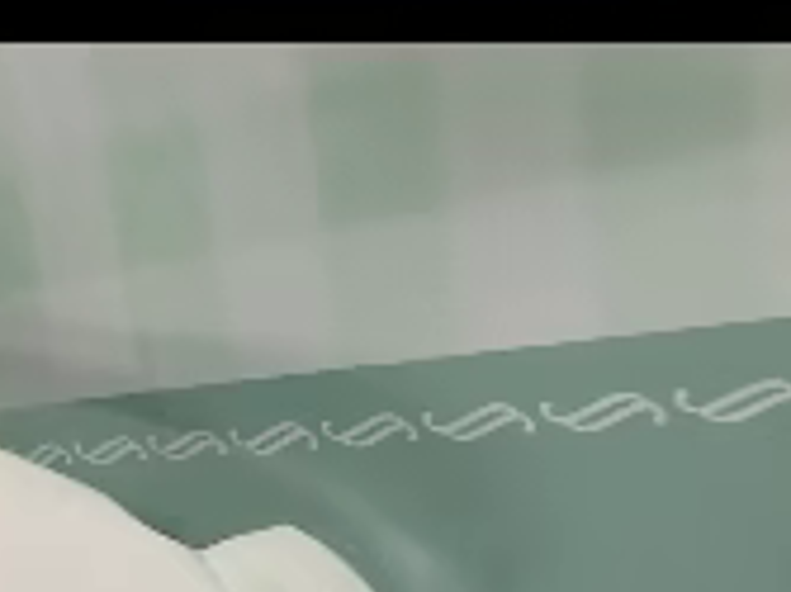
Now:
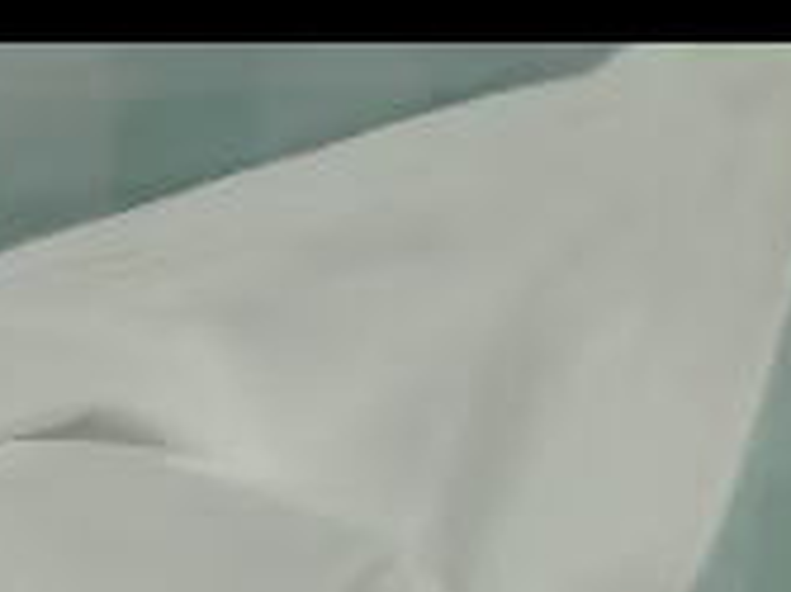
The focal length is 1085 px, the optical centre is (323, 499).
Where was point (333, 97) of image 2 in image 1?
out of view
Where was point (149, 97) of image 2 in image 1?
out of view
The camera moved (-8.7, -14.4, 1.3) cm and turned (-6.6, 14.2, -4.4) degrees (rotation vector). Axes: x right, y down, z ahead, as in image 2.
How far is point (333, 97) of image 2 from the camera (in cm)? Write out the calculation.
Match in image 1: out of view, so can't triangulate
Estimated depth ~ 25.1 cm
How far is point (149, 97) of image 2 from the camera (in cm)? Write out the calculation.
Match in image 1: out of view, so can't triangulate
Estimated depth ~ 26.6 cm
